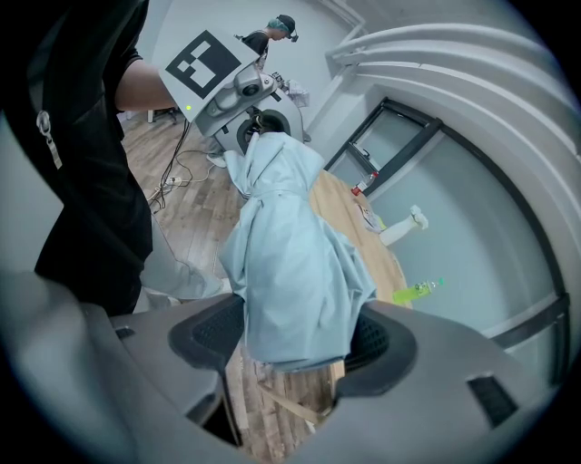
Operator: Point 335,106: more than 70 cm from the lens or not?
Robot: Yes
